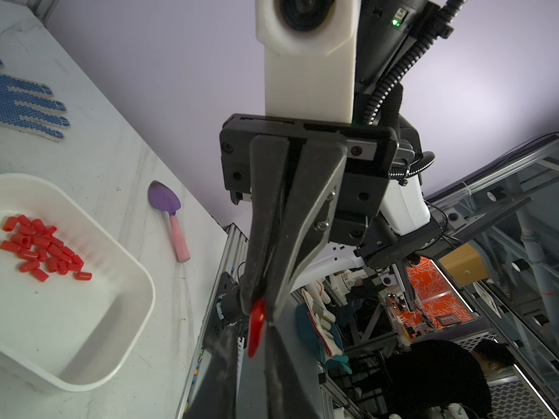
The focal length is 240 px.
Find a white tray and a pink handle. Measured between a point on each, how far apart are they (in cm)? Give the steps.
White tray: at (59, 330), depth ≈ 30.1 cm
Pink handle: at (178, 236), depth ≈ 53.8 cm
Difference in the image plane ≈ 11.3 cm
Depth difference = 53.8 - 30.1 = 23.7 cm
Total distance = sqrt(difference in the image plane^2 + depth difference^2) = sqrt(11.3^2 + 23.7^2) = 26.3 cm
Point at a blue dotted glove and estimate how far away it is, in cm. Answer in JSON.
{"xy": [0, 99], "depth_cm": 38.0}
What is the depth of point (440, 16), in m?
0.163
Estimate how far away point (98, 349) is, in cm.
31.9
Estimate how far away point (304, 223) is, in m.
0.103
